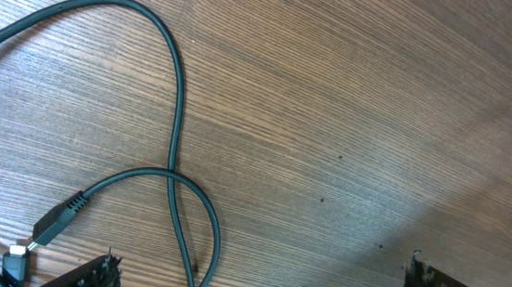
**Question:** Find the depth of the plug @ (56,219). Roughly is fine.
**Answer:** It's 207 mm away.

**Question:** Before I go further, how long is the plug @ (56,219)? Roughly is fine.
**Answer:** Probably 45 mm.

